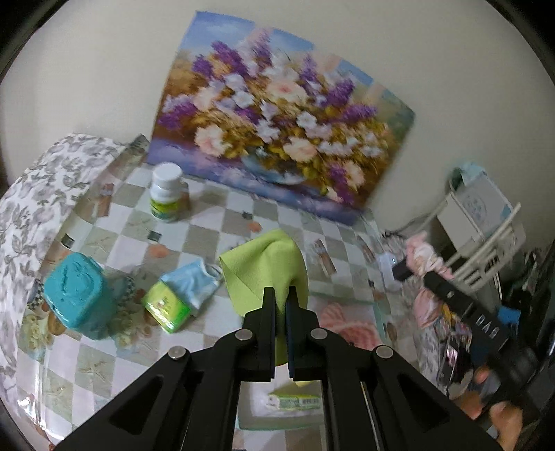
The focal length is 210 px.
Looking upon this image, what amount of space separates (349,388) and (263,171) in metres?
0.486

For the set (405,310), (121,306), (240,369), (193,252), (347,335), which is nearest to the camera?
(240,369)

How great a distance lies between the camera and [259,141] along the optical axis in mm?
443

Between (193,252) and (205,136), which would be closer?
(193,252)

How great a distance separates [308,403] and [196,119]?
554 millimetres

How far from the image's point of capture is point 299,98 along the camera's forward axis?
15.34 inches

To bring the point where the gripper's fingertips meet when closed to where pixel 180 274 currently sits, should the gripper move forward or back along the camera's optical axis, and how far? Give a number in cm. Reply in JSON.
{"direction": "forward", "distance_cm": 16.8}

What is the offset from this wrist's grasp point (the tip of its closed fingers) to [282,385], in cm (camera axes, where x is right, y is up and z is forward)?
(0.9, -18.5, 13.2)

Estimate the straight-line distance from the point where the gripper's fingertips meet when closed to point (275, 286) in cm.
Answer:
2.2

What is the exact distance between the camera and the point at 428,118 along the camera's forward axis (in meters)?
0.424

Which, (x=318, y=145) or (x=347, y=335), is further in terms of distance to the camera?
(x=318, y=145)

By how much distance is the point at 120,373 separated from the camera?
180mm

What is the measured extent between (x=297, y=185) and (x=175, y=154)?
1.011 feet

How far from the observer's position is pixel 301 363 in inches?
2.52

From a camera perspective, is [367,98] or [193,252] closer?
[193,252]

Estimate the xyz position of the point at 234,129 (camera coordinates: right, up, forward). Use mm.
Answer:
(-92, 239, 419)

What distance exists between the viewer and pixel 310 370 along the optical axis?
6.3 cm

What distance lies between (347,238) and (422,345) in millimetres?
384

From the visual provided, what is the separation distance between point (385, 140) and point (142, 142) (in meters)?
0.644

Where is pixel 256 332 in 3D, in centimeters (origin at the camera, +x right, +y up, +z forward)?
(-0.8, -3.8, 8.0)

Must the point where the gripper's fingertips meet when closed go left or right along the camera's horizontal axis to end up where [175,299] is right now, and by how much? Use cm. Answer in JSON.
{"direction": "left", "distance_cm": 13.6}

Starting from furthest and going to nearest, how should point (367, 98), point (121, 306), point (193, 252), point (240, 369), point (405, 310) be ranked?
1. point (405, 310)
2. point (367, 98)
3. point (193, 252)
4. point (121, 306)
5. point (240, 369)

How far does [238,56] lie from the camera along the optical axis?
31.7 centimetres

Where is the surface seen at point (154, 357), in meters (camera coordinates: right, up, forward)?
(-0.164, -0.160, 0.220)

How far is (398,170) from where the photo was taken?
1.868 ft

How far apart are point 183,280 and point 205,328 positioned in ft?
0.258

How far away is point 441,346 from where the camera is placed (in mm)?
456
